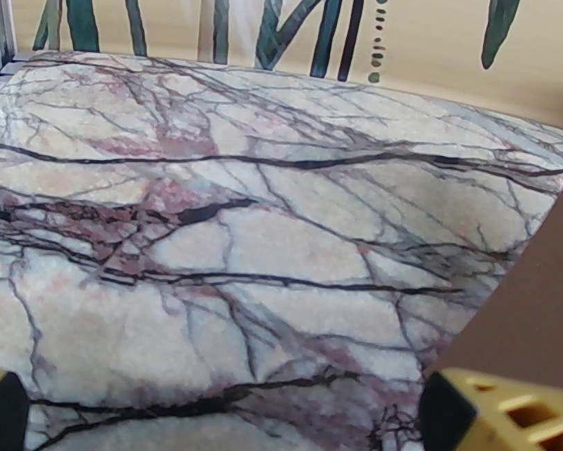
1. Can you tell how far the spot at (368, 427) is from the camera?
The depth is 19.6 centimetres.
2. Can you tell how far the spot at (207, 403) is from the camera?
The depth is 19.3 centimetres.
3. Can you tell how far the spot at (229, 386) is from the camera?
The depth is 20.0 centimetres.
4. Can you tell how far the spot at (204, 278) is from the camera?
The depth is 24.0 centimetres.
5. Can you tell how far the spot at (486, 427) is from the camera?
The depth is 7.3 centimetres.
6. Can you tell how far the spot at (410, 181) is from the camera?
The depth is 32.7 centimetres.
